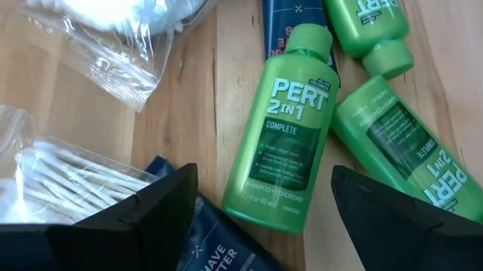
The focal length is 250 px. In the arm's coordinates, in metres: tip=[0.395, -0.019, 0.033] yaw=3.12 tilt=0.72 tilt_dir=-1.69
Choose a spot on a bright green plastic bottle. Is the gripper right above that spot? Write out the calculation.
Bright green plastic bottle: at (285, 135)
Going straight down, the gripper lands at: (265, 180)
Offset right in the picture: about 0.008 m
Offset up in the picture: about 0.017 m
Picture right, in the arm's axes = (cos(yaw), sin(yaw)) = (cos(3.12), sin(3.12)) = (-1.000, 0.022)
Picture up, in the arm's axes = (-sin(yaw), cos(yaw)) = (-0.022, -1.000)
Move = offset right * picture right + offset up * picture up = 0.008 * (-1.000, 0.022) + 0.017 * (-0.022, -1.000) = (-0.008, -0.017) m
New position = tip + move = (0.395, -0.019) + (-0.008, -0.017) = (0.387, -0.036) m
Length of the move = sqrt((-0.008)^2 + (-0.017)^2) = 0.019 m
Lined up (within 0.02 m)? 0.019 < 0.02, so yes
